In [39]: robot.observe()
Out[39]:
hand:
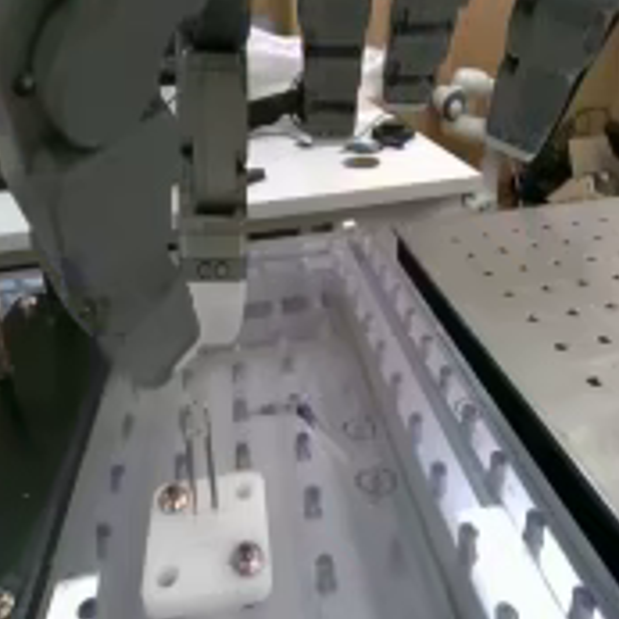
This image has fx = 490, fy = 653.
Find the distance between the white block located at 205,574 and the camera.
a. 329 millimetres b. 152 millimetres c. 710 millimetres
b

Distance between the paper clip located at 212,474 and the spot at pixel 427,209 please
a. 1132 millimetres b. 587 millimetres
b

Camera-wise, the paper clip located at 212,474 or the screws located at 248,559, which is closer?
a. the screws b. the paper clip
a

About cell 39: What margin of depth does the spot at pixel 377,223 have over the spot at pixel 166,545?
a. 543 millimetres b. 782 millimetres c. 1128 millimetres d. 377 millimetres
a

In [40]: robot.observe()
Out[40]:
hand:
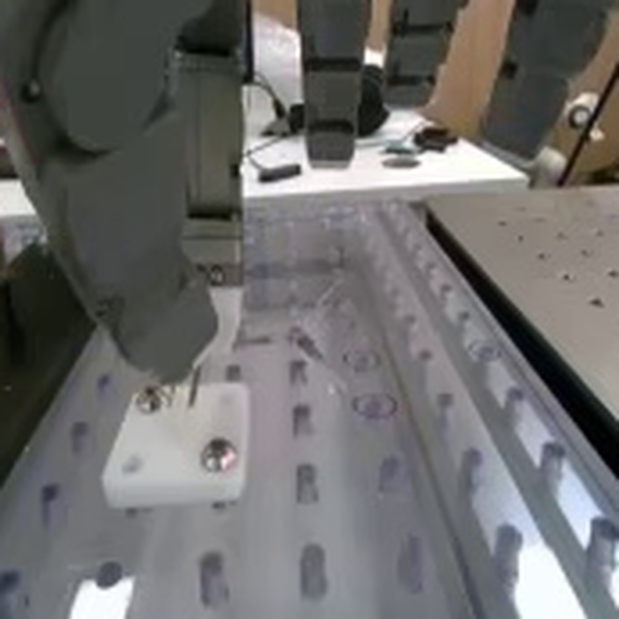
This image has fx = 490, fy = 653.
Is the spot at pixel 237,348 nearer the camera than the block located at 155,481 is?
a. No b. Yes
a

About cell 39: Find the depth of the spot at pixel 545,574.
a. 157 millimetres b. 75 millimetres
a

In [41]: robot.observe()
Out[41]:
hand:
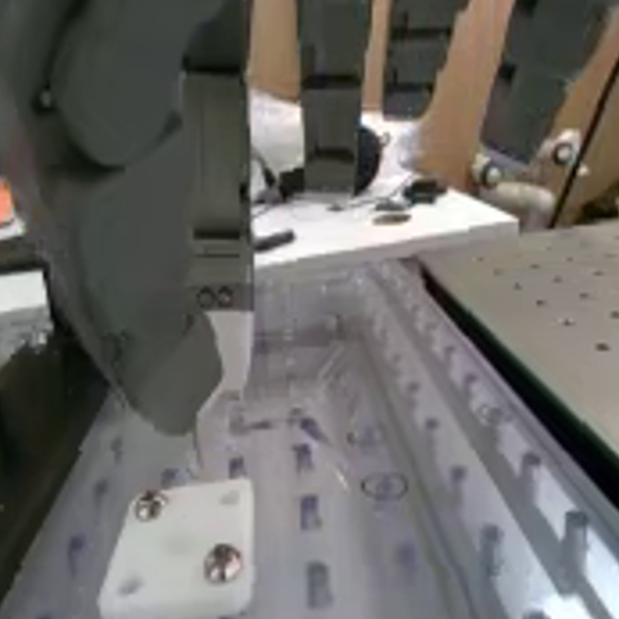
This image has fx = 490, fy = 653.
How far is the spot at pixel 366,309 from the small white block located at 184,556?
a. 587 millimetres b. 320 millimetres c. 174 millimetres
c

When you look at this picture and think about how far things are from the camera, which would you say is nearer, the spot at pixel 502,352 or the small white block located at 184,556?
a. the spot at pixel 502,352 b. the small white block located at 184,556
b

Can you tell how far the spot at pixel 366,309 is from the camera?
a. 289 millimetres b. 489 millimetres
a

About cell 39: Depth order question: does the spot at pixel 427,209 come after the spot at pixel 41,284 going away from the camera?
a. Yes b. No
a

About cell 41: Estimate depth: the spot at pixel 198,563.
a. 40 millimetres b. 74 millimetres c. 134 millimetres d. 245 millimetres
c

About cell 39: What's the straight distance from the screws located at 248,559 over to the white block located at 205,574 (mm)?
13 millimetres

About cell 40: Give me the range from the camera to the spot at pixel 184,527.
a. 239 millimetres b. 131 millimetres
b

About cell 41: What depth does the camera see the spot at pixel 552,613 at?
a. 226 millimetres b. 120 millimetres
b

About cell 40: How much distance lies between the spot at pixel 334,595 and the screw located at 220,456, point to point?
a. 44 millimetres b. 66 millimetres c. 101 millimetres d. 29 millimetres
a

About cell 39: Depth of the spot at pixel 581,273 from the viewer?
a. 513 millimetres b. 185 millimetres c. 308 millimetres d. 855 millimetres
c

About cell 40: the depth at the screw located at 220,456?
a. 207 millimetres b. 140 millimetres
b

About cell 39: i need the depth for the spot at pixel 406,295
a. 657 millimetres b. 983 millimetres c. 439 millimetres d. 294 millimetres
d

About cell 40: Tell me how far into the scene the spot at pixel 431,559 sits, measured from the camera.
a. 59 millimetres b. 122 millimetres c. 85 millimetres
b

